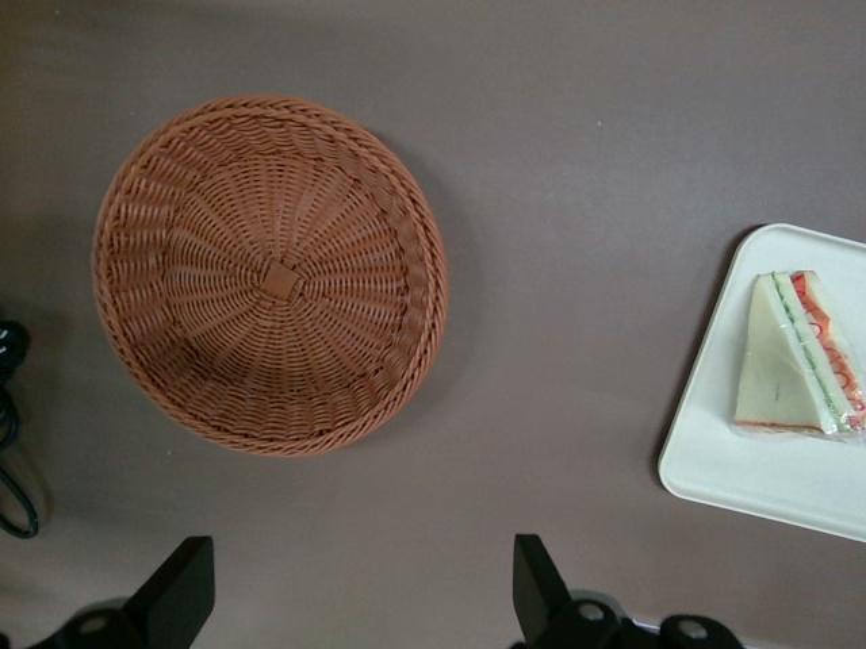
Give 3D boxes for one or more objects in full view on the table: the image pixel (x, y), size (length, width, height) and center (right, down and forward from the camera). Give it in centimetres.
- brown wicker basket: [269, 273]; [28.3, 27.8, 6.1]; [-13.2, -3.5, 44.9] cm

